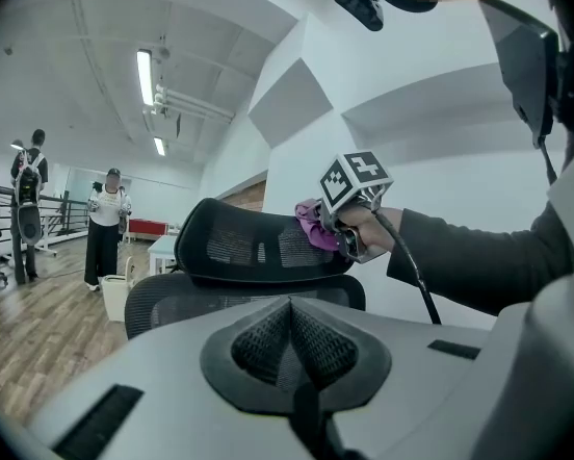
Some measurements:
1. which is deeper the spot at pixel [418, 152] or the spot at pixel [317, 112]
The spot at pixel [317, 112].
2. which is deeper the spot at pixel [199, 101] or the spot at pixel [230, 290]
The spot at pixel [199, 101].
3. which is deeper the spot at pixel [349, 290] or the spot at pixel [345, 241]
The spot at pixel [349, 290].
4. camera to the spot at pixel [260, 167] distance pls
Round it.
Approx. 98 centimeters.
